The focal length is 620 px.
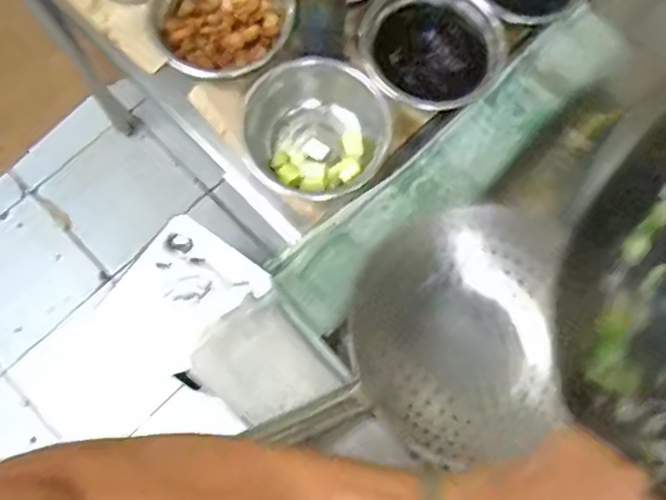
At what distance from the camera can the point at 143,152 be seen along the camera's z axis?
60.00 inches

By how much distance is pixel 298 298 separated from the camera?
0.604 metres

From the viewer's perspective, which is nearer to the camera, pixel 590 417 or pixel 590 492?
pixel 590 492

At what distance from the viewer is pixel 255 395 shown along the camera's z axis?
1.905ft

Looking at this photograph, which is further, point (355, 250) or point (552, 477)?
point (355, 250)

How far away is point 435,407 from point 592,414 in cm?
15.6

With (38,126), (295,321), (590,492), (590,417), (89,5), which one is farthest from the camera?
(38,126)

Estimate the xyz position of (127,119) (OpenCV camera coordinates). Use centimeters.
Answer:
(-47.4, -30.3, 146.4)

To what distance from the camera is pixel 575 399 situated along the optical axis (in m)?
0.455

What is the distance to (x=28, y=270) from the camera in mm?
1458

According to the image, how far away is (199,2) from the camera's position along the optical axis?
69.5 cm

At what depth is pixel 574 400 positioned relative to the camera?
45.6 cm

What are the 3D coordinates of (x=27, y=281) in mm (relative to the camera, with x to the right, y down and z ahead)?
(-710, 74, 1480)

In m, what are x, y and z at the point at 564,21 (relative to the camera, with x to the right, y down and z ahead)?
(0.252, -0.248, 0.672)

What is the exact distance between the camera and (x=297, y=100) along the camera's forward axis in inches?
26.00

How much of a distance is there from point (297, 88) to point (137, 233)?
1.092 metres

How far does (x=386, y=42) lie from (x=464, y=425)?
40.7 cm

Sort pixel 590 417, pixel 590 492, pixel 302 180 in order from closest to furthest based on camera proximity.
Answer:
pixel 590 492
pixel 590 417
pixel 302 180

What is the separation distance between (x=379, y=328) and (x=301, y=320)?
0.075 metres

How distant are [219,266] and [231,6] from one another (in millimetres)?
523

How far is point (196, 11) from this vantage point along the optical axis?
0.703 metres

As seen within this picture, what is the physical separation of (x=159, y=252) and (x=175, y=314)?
111 mm

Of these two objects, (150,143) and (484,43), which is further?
(150,143)
